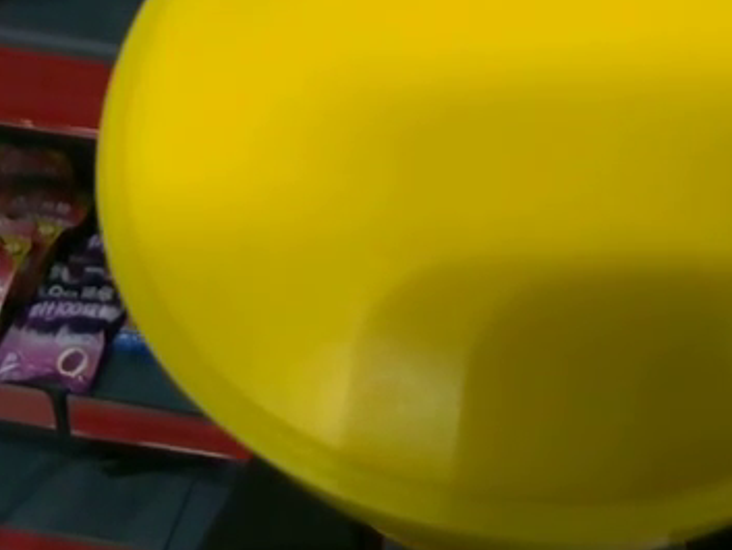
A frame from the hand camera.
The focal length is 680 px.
range to the surface at x=69, y=385: 738 millimeters
depth reading for the surface at x=15, y=503: 1068 millimeters
distance from camera to the surface at x=44, y=534: 1040 millimeters
